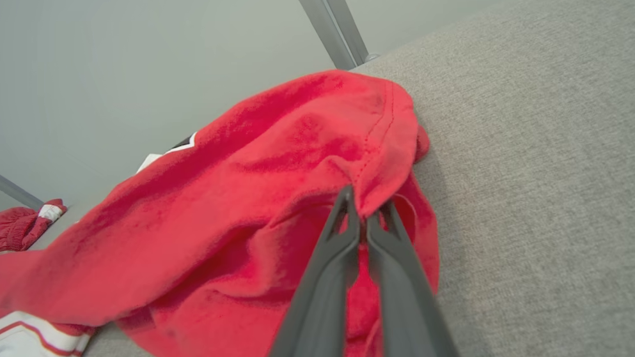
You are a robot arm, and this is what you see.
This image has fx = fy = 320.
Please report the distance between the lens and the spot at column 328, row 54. 571 mm
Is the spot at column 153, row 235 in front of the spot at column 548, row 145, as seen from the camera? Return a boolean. false
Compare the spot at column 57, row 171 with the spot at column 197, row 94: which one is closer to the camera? the spot at column 197, row 94
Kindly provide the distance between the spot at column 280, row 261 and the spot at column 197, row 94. 597 mm
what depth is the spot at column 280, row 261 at 136 mm
